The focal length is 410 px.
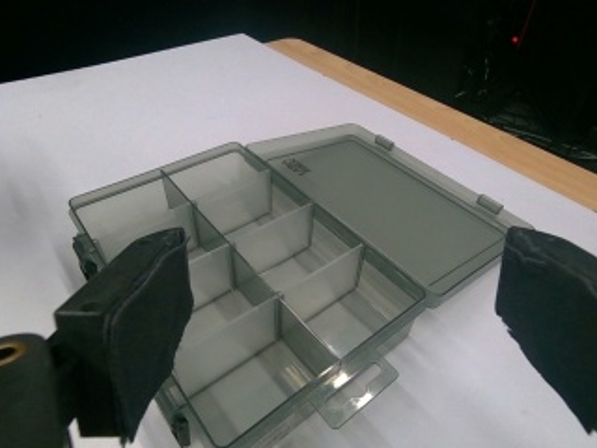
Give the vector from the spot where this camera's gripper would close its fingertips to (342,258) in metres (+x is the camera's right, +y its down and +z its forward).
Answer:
(0.014, 0.014, 0.124)

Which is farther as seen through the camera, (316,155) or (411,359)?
(316,155)

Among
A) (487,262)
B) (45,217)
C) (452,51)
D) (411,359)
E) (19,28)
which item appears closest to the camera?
(411,359)

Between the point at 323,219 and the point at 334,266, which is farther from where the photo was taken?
the point at 323,219

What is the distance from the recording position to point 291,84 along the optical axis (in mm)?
504

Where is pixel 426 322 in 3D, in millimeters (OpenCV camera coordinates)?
(80, 62, 253)

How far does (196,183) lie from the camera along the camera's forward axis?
1.027ft

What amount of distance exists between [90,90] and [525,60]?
178.8 centimetres

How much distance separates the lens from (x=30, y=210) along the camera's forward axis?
1.055 ft

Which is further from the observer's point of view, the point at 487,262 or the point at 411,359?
the point at 487,262

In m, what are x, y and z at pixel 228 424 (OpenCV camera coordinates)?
(-0.035, 0.101, 0.203)

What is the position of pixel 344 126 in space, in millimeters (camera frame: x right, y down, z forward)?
(47, -100, 412)

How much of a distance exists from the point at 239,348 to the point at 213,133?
0.850 ft

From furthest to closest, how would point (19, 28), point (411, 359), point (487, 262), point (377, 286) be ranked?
point (19, 28), point (487, 262), point (377, 286), point (411, 359)

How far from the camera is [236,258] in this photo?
240mm

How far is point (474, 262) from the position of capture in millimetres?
286

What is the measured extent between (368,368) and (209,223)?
13.0 cm

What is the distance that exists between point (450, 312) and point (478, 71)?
1706mm

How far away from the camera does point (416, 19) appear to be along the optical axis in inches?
53.72

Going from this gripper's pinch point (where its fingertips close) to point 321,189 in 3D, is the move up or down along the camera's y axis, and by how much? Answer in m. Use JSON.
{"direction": "up", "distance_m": 0.035}

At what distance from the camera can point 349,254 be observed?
0.24 meters

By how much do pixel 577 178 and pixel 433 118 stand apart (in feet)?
0.55

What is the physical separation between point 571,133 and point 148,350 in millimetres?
2102

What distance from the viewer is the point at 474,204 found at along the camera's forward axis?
1.102 ft

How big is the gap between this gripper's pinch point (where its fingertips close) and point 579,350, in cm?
5.9

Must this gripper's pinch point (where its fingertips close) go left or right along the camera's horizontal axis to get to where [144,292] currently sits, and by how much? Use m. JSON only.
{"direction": "left", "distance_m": 0.038}

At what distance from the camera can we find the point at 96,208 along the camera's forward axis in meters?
0.28
